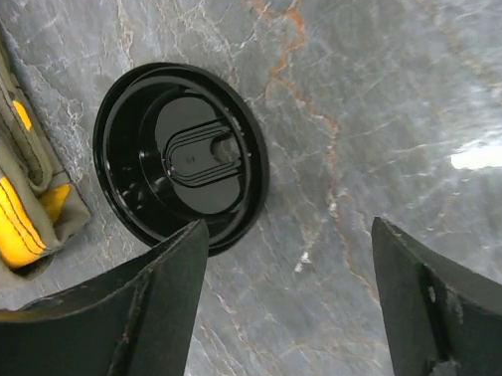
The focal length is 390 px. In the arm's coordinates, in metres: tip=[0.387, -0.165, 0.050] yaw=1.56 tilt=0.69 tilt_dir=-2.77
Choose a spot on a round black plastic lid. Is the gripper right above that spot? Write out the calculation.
Round black plastic lid: pixel (181, 167)
Where the gripper would land: (314, 198)
Offset right in the picture ~ -0.065 m
Offset up in the picture ~ 0.013 m
Picture right, in the arm's axes = (cos(yaw), sin(yaw)) = (cos(1.56), sin(1.56)) = (0.011, 1.000)
Picture up, in the arm's axes = (-sin(yaw), cos(yaw)) = (-1.000, 0.011)
Move = offset right * picture right + offset up * picture up = -0.065 * (0.011, 1.000) + 0.013 * (-1.000, 0.011) = (-0.014, -0.065) m
Target = tip + move = (0.387, -0.165) + (-0.014, -0.065) = (0.373, -0.230) m
Length of the move = sqrt((-0.014)**2 + (-0.065)**2) = 0.066 m
Lined up (within 0.02 m)? 0.066 >= 0.02, so no
